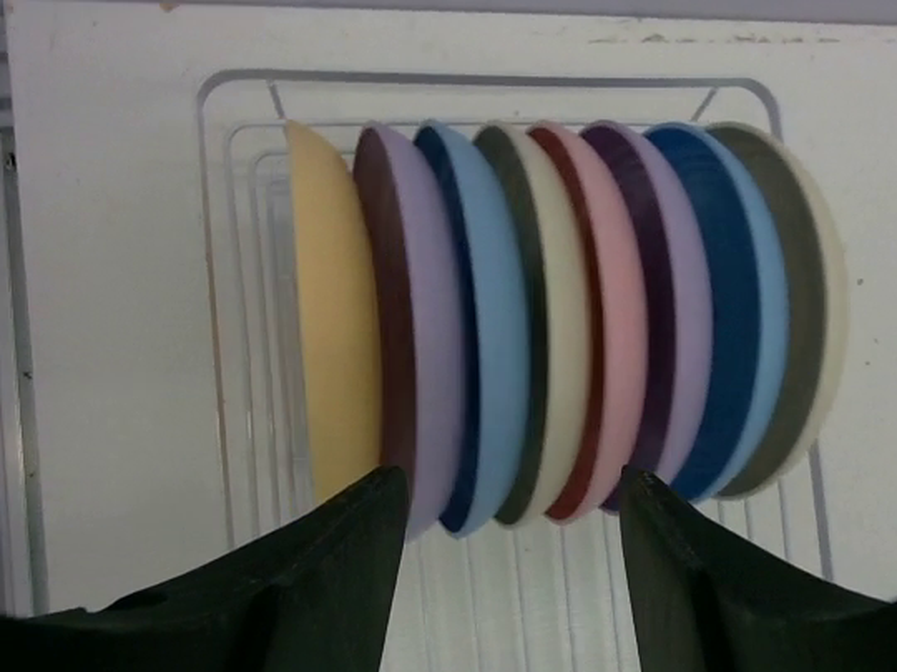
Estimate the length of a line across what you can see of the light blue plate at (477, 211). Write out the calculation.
Physical span: about 15.7 cm
Opposite edges: (465, 137), (490, 518)
Span in the image = sqrt((490 - 465)^2 + (518 - 137)^2) = 382 px
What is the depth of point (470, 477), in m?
0.257
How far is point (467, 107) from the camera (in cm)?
44.1
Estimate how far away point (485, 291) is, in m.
0.236
